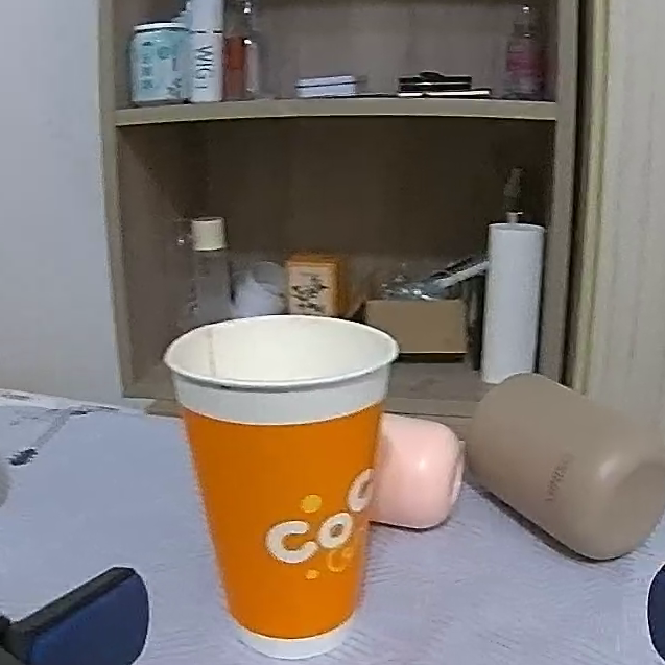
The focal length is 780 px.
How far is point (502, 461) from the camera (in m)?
0.425
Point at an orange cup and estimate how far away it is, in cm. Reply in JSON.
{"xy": [285, 483], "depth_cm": 28.9}
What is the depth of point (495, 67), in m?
0.944
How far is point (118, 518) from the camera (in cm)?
43.1
